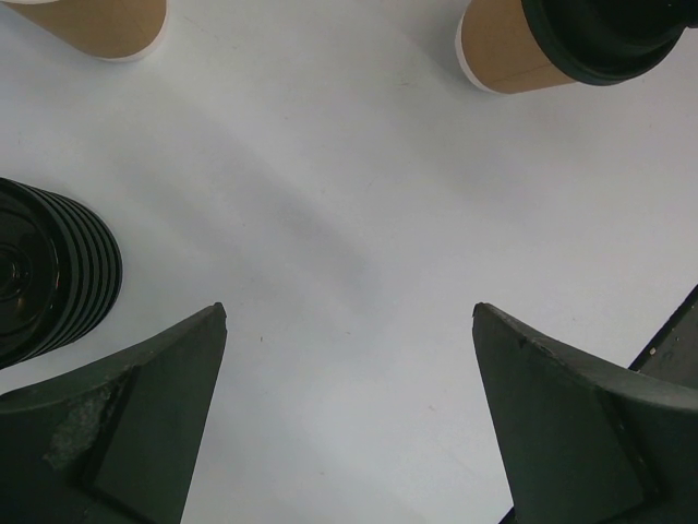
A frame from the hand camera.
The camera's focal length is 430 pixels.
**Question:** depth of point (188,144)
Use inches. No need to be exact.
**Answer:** 10 inches.

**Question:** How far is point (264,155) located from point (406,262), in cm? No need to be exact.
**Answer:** 11 centimetres.

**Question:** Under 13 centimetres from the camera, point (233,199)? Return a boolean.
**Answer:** False

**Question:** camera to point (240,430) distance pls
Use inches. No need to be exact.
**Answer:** 11 inches.

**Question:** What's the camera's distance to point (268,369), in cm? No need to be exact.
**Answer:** 28 centimetres.

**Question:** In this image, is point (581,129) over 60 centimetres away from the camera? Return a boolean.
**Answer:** False

